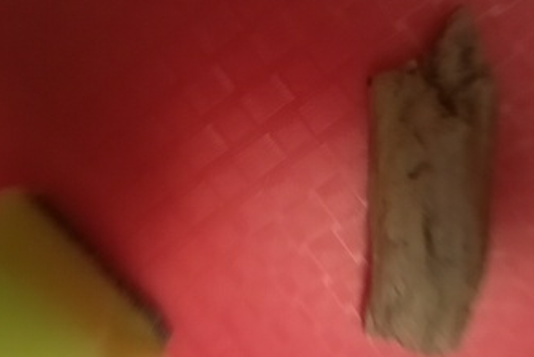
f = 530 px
Okay, and how long is the rough grey-brown wood chip at (x=429, y=221) in centimeters? Number only. 6.0
Would you say the rough grey-brown wood chip at (x=429, y=221) is wider than 5.4cm? Yes or no? No
Depth reading at the rough grey-brown wood chip at (x=429, y=221) in centimeters? Number only. 9.4
